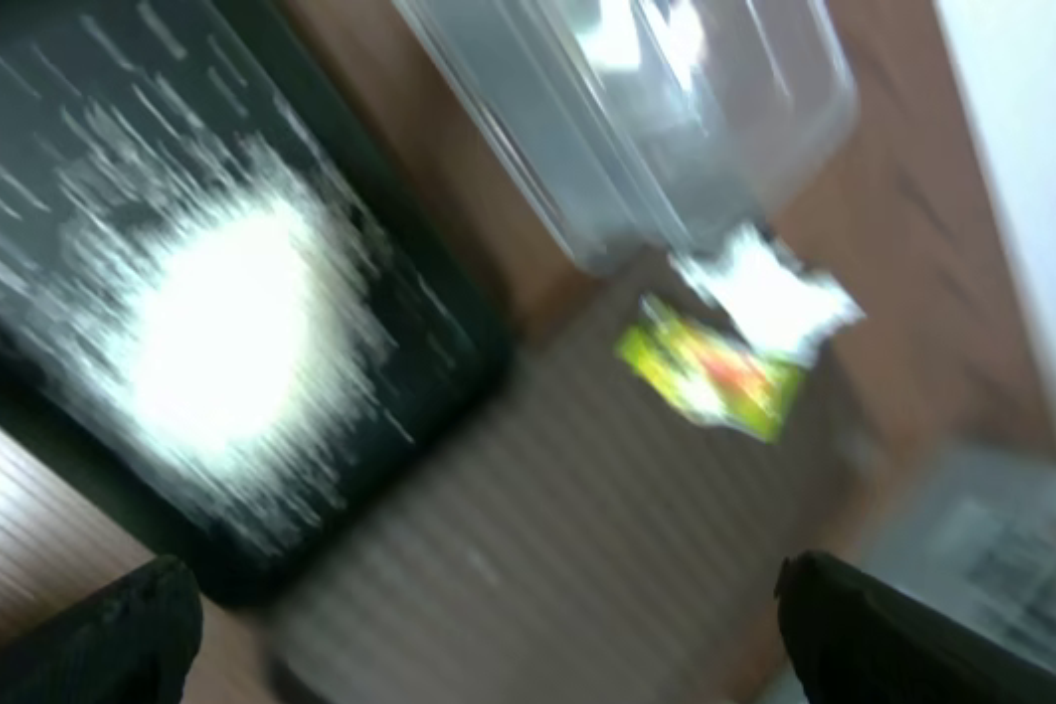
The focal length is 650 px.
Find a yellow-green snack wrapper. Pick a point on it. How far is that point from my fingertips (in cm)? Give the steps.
Where the fingertips would meet: pixel (476, 588), depth ≈ 9.5 cm
Yellow-green snack wrapper: pixel (728, 386), depth ≈ 43.8 cm
Ahead = object depth - fingertip depth = 43.8 - 9.5 = 34.3 cm
Right of the fingertips ≈ 16.8 cm
Down from the fingertips ≈ -1.6 cm
Total distance = sqrt(ahead^2 + right^2 + down^2) = sqrt(34.3^2 + 16.8^2 + (-1.6)^2) = 38.2 cm
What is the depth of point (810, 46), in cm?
31.4
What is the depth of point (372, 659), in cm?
36.8
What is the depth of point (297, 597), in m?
0.342
